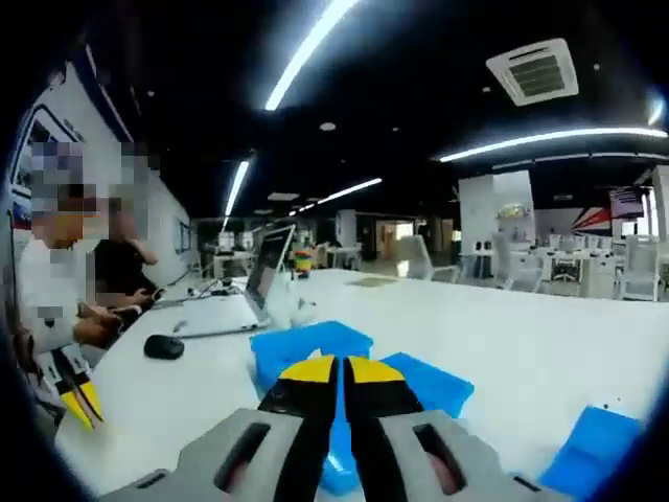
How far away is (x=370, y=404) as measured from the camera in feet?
0.22

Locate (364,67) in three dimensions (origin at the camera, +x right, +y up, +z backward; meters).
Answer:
(0.233, 1.864, -1.629)

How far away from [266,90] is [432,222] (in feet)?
14.10

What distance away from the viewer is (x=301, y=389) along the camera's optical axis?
0.07 meters

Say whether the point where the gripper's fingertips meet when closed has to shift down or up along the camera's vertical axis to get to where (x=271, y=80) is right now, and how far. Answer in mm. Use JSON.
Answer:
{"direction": "up", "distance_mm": 1922}

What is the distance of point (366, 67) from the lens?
1623 mm

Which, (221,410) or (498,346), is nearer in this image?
(221,410)

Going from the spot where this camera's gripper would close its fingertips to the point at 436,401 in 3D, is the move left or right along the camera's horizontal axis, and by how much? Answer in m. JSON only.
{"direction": "right", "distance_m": 0.087}

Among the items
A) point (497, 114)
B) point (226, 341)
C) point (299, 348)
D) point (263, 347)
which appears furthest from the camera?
point (497, 114)

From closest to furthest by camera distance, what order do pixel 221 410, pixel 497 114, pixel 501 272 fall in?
pixel 221 410 < pixel 501 272 < pixel 497 114

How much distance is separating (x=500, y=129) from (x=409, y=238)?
91.31 inches

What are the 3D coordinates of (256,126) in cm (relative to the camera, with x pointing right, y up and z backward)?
(-123.2, 184.6, -266.3)

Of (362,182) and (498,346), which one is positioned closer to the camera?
(498,346)

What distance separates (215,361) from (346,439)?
0.28 m

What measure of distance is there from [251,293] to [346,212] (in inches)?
175.90

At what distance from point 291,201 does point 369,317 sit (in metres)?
5.03

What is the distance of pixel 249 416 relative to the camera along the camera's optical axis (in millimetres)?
49

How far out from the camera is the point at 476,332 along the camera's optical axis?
0.40m

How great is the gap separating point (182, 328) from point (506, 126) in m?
3.75

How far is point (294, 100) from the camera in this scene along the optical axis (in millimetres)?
2194

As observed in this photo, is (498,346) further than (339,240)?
No

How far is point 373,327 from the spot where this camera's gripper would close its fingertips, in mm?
392

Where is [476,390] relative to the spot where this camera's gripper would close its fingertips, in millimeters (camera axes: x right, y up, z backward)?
(172, -132, -86)

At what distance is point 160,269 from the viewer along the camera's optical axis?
335.4cm

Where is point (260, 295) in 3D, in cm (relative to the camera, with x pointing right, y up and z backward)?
(-21.2, -11.3, -54.9)

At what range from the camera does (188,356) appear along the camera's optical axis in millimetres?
314

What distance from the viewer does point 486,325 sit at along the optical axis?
1.357 feet
